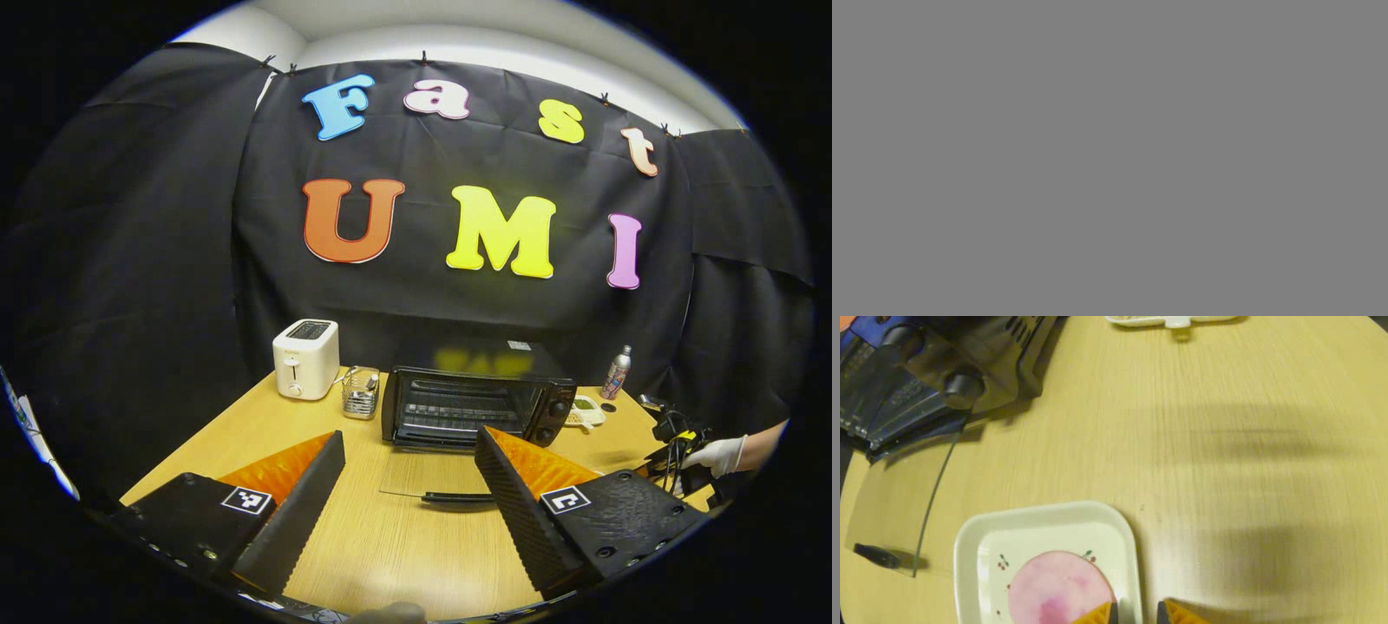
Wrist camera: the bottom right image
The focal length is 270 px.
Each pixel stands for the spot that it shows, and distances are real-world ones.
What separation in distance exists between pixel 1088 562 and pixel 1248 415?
0.519 ft

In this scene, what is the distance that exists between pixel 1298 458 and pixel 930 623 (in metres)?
0.376

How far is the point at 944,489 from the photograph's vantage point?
0.242m

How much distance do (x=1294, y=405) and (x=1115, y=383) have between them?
14.7cm

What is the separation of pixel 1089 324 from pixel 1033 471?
0.227 m

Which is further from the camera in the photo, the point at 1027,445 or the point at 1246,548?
the point at 1027,445

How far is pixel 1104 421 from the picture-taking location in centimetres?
20.6

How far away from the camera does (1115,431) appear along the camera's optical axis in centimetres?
19.8

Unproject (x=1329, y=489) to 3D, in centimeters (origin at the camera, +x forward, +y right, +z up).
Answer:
(13.0, 13.8, -0.9)

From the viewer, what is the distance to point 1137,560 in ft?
0.499

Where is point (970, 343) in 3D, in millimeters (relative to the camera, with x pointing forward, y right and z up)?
(160, -110, 114)

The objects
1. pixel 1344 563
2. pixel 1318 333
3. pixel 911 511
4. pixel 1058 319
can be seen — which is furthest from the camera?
pixel 1058 319

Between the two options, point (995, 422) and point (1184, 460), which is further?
point (995, 422)

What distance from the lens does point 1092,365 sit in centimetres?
24.3

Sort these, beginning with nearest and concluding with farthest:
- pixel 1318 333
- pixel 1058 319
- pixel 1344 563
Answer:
pixel 1344 563
pixel 1318 333
pixel 1058 319

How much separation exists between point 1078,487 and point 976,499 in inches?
4.22

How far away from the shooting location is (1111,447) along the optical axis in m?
0.194

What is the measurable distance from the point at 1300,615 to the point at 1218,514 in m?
0.091

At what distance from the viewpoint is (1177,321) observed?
0.210m

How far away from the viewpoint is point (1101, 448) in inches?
7.71

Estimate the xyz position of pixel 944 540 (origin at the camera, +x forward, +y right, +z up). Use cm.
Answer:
(21.4, -16.9, -7.1)

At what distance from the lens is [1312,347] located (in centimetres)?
17.8

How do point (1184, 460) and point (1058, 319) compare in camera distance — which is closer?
point (1184, 460)
